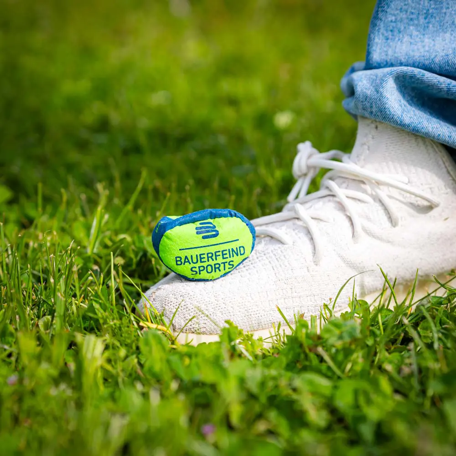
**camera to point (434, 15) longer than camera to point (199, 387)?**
Yes

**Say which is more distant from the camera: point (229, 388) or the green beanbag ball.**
green beanbag ball

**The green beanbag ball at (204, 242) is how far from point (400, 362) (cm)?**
13.7

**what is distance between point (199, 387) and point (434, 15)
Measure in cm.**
27.9

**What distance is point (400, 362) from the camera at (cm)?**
44.3

